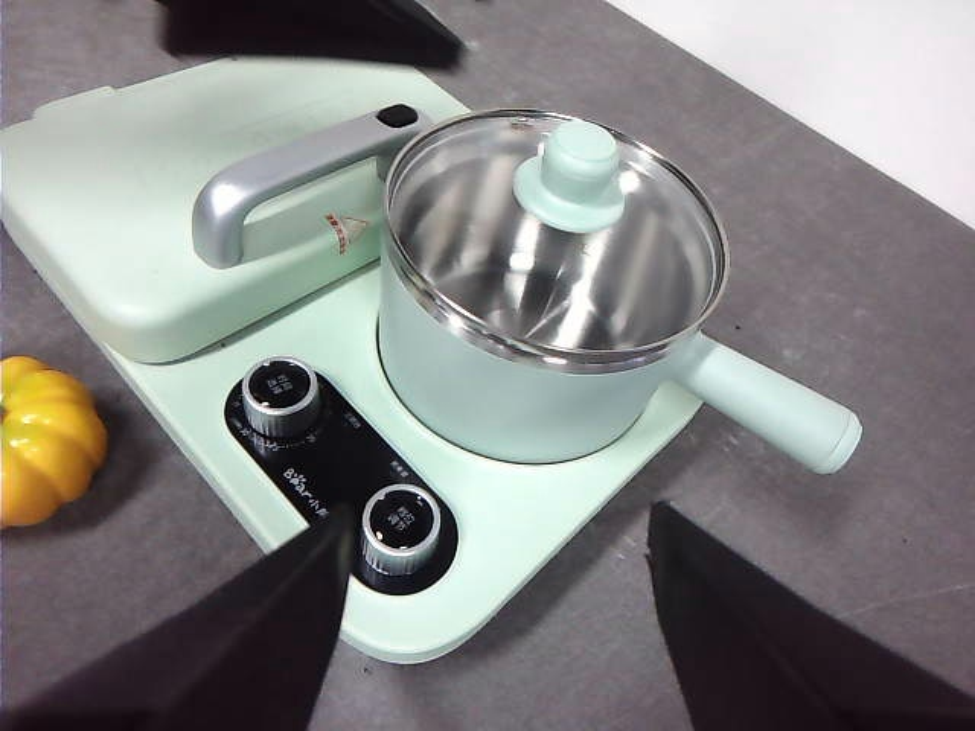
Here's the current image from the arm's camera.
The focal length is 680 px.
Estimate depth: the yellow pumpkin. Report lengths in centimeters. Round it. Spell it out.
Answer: thirty-one centimetres
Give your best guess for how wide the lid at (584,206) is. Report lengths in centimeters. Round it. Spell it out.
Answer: ten centimetres
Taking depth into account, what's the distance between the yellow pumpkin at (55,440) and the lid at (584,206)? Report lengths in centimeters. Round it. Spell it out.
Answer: twenty-six centimetres
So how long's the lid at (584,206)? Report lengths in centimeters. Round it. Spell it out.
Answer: fifteen centimetres
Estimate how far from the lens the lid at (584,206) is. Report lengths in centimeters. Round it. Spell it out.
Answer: twenty-eight centimetres
